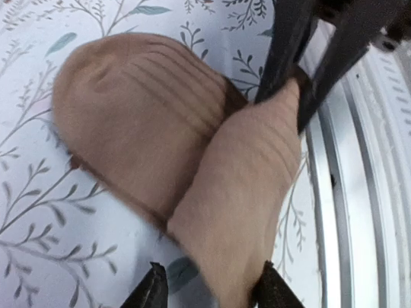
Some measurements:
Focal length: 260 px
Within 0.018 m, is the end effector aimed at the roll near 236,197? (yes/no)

No.

